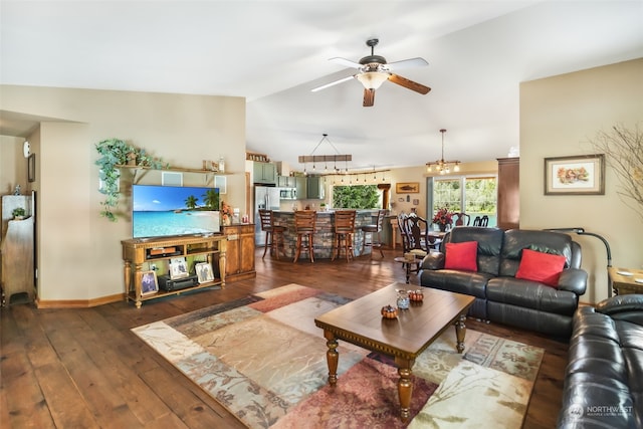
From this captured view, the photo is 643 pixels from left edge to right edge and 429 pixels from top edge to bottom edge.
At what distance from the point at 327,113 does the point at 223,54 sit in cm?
295

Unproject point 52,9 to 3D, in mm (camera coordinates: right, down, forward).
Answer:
(-1994, -1521, 2256)

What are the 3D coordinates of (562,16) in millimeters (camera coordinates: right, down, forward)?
(2254, -1854, 2848)

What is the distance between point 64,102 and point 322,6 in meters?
3.26

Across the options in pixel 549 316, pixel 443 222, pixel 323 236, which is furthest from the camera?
pixel 323 236

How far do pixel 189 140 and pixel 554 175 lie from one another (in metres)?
5.02

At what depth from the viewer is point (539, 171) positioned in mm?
4004

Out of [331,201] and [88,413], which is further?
[331,201]

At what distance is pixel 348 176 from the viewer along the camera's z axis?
10.3 meters

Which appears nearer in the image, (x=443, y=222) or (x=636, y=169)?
(x=636, y=169)

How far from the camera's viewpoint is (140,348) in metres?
2.70

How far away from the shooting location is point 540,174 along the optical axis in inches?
158

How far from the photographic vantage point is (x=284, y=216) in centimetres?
702

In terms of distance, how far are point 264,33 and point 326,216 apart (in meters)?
4.37

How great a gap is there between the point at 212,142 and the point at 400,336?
4.04 metres

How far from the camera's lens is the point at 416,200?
8.67m

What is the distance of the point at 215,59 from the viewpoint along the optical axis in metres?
3.38

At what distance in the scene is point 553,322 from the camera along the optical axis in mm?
2854

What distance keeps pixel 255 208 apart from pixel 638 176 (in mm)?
7419

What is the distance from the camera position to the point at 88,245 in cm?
381

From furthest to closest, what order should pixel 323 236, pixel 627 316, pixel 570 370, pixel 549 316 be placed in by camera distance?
pixel 323 236 > pixel 549 316 > pixel 627 316 > pixel 570 370

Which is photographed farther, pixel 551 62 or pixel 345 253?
pixel 345 253

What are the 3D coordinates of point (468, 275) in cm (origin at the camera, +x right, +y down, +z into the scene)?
(167, 70, 345)
